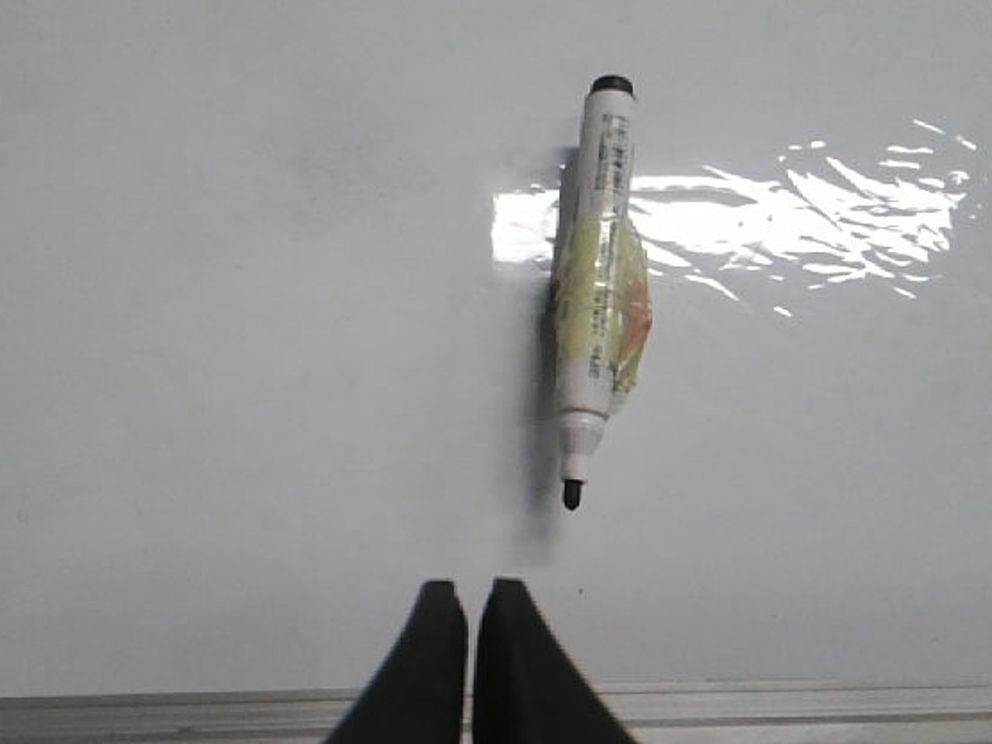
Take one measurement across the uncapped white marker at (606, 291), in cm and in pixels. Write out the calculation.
Physical size ≈ 3.1 cm
Endpoints: (551, 293), (649, 291)
Size in the image = sqrt((649 - 551)^2 + (293 - 291)^2) = 98 px
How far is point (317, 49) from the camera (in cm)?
30.4
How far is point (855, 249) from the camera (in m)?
0.287
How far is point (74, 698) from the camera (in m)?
0.241
